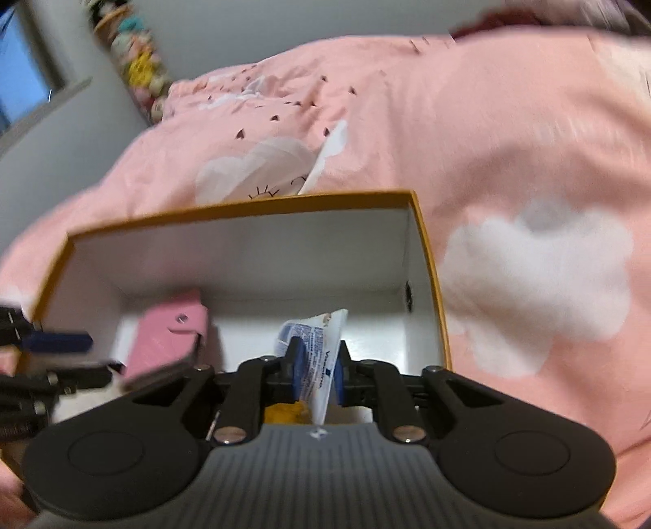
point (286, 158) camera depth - 330 millimeters.
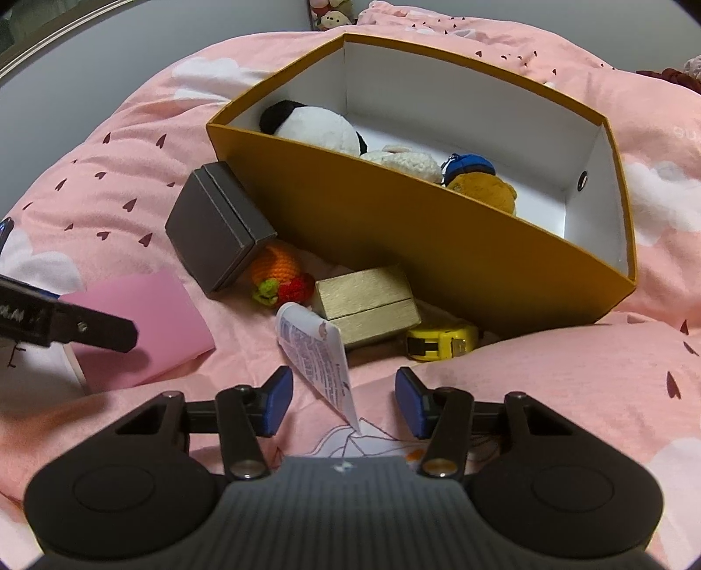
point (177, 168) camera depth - 268 millimeters.
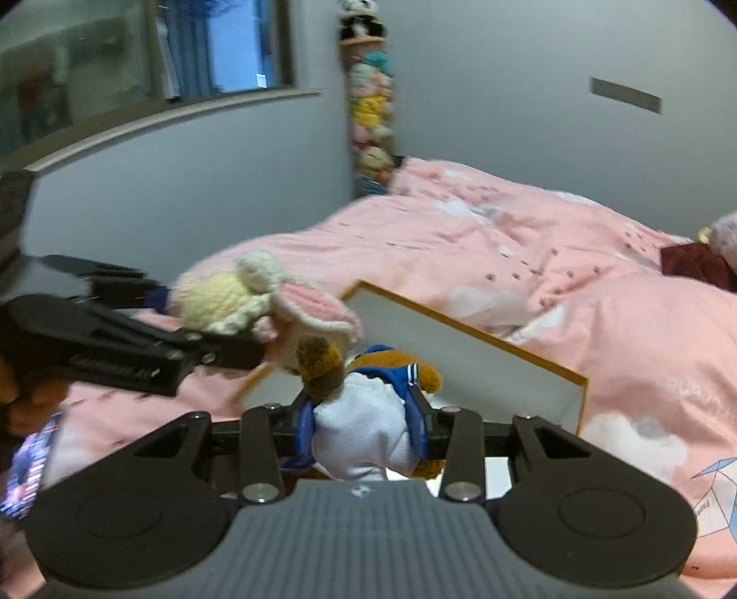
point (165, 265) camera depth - 1233 millimeters.
